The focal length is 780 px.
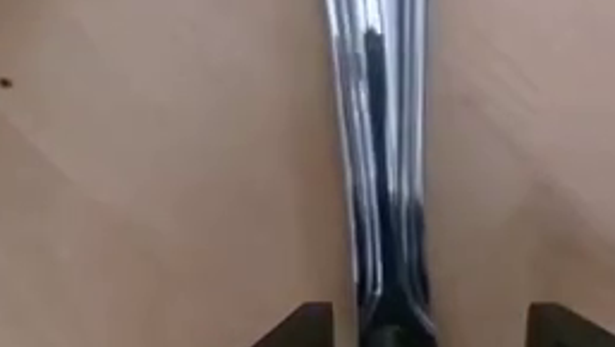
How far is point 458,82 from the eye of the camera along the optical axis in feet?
0.375

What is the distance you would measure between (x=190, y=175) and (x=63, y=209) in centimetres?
1.9

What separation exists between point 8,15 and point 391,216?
62 mm

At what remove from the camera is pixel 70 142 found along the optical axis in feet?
0.380

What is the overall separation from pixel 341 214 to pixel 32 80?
49 mm

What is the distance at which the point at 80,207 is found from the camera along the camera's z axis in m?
0.117

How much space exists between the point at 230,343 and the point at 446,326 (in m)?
0.033

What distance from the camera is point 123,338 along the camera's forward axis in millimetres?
118

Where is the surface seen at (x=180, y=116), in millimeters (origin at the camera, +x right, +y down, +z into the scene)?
(-18, -8, 115)

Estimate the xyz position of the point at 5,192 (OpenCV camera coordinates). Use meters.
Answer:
(-0.044, 0.003, 0.117)

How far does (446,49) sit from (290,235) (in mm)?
36

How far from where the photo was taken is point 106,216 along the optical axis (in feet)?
0.383

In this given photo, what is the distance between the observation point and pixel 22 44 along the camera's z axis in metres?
0.115

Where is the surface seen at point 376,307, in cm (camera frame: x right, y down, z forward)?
(1.0, 2.0, 11.2)

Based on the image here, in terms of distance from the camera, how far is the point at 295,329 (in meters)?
0.093

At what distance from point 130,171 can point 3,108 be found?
0.065 feet

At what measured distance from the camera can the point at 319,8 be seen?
114 mm

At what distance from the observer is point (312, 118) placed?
11.5 cm
